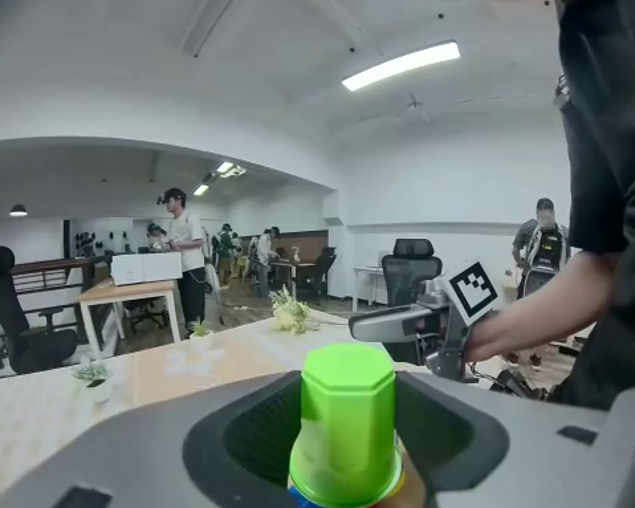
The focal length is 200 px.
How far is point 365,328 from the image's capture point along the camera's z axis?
21.9cm

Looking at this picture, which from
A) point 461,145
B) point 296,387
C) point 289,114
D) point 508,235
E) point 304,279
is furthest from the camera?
point 304,279

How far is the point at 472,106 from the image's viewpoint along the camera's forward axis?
204.0cm

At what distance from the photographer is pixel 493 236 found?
2.086 metres

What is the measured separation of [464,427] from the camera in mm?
46

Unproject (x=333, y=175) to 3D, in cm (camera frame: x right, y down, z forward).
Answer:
(27.2, -145.5, 362.2)

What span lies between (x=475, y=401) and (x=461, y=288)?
176mm

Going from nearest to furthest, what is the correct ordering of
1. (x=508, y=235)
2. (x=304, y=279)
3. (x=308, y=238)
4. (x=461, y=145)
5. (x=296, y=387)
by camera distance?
(x=296, y=387) < (x=508, y=235) < (x=461, y=145) < (x=304, y=279) < (x=308, y=238)

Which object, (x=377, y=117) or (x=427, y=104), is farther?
(x=377, y=117)

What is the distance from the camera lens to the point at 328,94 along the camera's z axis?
8.511ft

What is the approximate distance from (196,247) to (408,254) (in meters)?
2.049

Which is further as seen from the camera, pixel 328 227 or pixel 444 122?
pixel 328 227

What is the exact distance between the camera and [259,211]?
5610mm

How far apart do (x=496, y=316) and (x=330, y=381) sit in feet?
0.769

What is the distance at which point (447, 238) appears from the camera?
2542 millimetres

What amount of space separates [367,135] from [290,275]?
3086 mm

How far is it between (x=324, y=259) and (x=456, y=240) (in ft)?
6.981

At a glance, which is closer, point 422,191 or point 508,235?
point 508,235

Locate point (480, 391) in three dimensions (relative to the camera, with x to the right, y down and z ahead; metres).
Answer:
(0.070, 0.060, 0.058)

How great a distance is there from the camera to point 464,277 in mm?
196

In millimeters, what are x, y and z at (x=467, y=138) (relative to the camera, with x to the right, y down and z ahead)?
(2061, -1730, 2217)

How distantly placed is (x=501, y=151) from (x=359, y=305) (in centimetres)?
321.3

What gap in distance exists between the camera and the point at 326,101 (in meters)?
2.810
